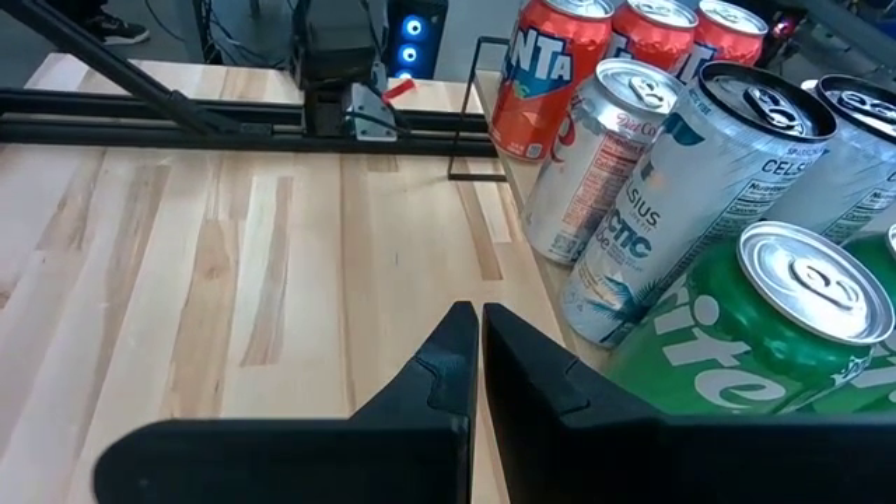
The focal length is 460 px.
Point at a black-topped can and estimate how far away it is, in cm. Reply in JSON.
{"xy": [748, 128], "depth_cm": 16.2}
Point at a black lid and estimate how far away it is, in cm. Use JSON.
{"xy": [753, 95], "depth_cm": 17.5}
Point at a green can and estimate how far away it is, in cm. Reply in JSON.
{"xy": [763, 328], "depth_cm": 15.3}
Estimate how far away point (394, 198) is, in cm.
53.6
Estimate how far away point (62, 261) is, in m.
0.407
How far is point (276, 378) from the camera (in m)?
0.374
